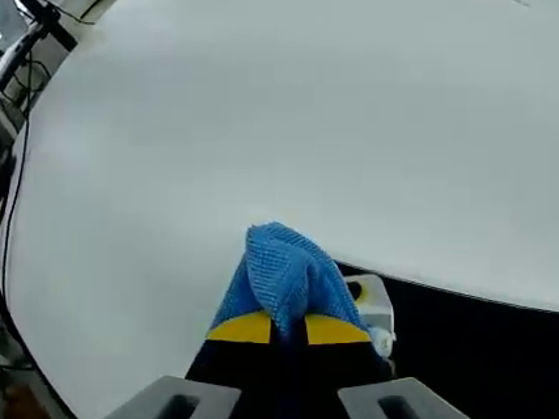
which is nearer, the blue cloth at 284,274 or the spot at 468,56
the blue cloth at 284,274
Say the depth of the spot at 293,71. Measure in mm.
roughly 185 mm
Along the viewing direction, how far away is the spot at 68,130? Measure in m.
roughly 0.243 m
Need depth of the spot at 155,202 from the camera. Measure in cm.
roughly 17.7 cm
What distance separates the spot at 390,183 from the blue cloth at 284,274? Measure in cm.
roughly 8.6 cm
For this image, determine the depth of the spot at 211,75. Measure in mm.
roughly 203 mm
